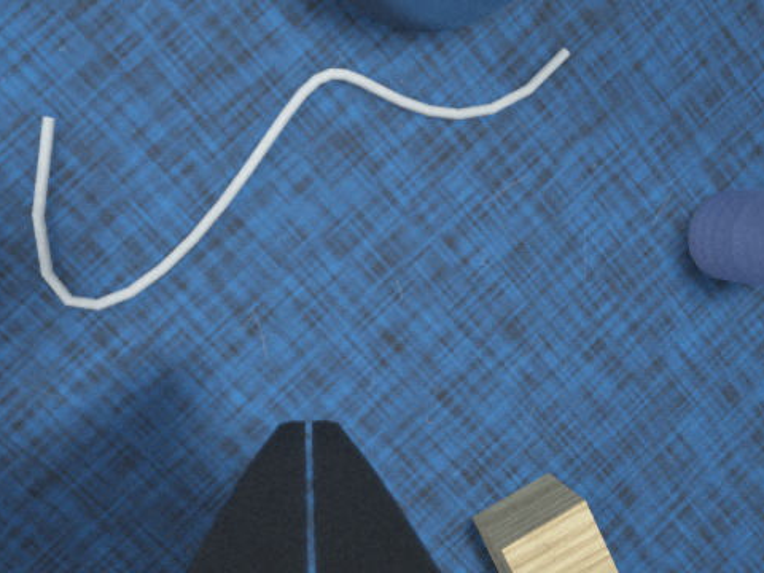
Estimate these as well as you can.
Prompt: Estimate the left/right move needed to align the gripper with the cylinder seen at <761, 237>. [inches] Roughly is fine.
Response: Right by 5 in.

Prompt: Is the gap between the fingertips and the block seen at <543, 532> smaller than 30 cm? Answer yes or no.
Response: Yes.

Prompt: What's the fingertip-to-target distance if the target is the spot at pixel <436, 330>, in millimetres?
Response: Approx. 124 mm.

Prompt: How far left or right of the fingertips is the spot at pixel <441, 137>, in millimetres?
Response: Right by 43 mm.

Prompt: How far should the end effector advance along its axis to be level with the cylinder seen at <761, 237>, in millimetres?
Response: Approx. 101 mm.

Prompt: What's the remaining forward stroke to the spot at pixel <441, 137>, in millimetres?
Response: Approx. 129 mm.

